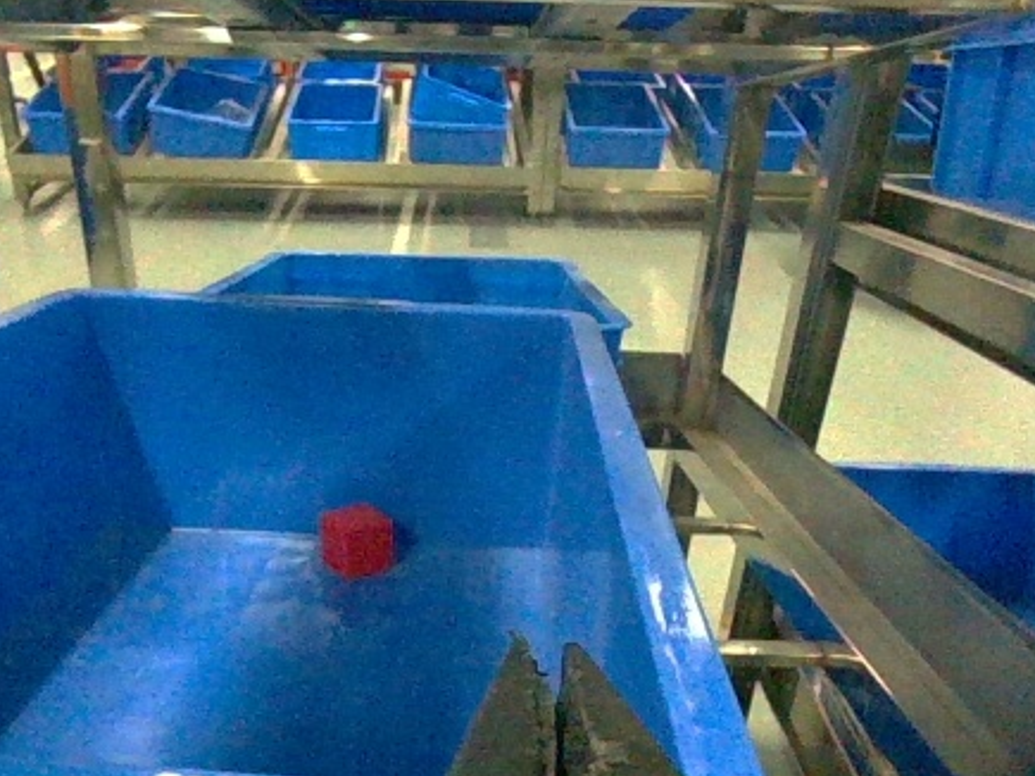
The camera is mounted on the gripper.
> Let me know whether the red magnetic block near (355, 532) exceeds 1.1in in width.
Yes
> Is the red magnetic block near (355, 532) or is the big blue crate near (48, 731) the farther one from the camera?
The red magnetic block
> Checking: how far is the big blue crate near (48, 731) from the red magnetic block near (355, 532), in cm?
22.0cm
